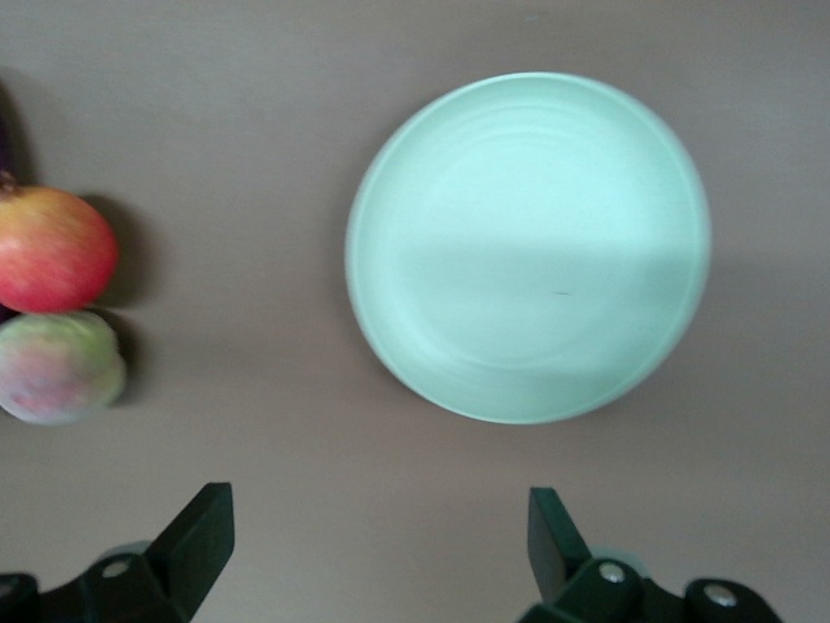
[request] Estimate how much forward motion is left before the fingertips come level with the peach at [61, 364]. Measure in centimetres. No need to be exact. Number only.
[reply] 16
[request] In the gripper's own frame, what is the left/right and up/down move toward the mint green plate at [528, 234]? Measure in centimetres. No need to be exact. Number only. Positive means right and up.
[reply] (9, 9)
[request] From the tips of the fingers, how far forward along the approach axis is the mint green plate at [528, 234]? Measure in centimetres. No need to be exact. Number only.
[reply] 19
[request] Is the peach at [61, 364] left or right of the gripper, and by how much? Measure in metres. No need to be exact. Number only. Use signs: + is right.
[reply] -0.22
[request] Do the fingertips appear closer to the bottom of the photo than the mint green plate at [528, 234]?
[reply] yes
